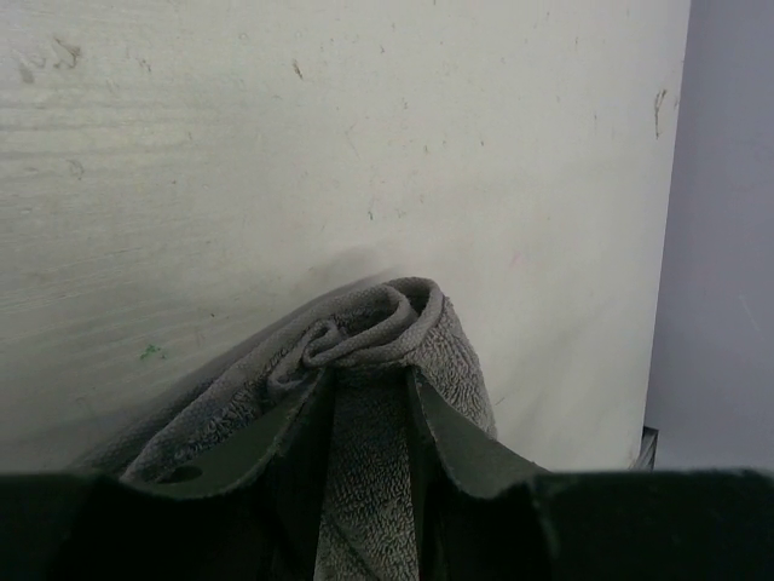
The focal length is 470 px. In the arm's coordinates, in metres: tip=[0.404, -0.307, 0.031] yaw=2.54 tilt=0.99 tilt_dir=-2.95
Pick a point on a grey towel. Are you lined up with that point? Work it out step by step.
Grey towel: pixel (371, 332)
Spot straight below the gripper: (368, 372)
Gap right in the image: about -0.001 m
Gap up in the image: about 0.014 m
Image right, in the arm's axes = (cos(yaw), sin(yaw)) = (cos(2.54), sin(2.54)) = (-0.824, 0.566)
Image up, in the arm's axes = (-sin(yaw), cos(yaw)) = (-0.566, -0.824)
Move = gap right * image right + gap up * image up = -0.001 * (-0.824, 0.566) + 0.014 * (-0.566, -0.824) = (-0.007, -0.012) m
Goal = tip + move = (0.404, -0.307) + (-0.007, -0.012) = (0.397, -0.319) m
Length of the move = sqrt((-0.007)^2 + (-0.012)^2) = 0.014 m
Lined up (within 0.02 m)? 0.014 < 0.02, so yes
